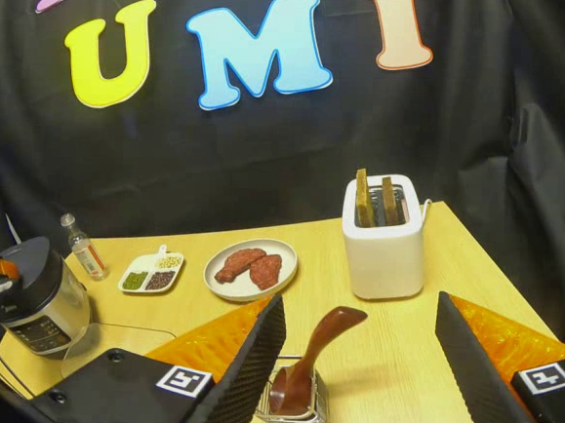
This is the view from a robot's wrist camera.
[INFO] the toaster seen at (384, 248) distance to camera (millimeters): 433
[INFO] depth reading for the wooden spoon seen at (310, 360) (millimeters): 300
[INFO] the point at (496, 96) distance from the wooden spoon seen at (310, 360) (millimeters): 897
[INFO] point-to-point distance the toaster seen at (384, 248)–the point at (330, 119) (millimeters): 480
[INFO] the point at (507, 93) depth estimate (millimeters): 682
